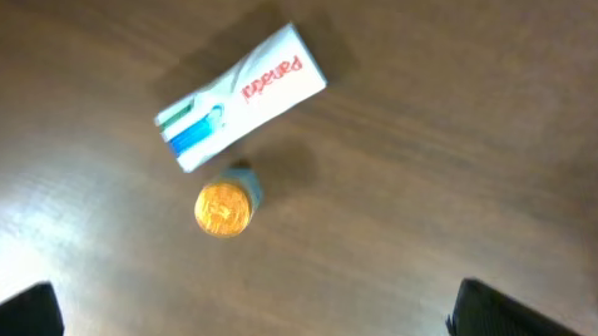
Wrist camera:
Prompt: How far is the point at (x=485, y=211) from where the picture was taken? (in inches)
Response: 12.7 inches

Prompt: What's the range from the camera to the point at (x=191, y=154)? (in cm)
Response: 29.6 centimeters

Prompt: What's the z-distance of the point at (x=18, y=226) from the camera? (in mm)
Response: 353 millimeters

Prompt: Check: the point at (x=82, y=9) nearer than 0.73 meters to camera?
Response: yes

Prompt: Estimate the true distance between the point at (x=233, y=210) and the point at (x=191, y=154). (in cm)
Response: 5.5 centimeters

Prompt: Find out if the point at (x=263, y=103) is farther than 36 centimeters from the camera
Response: no

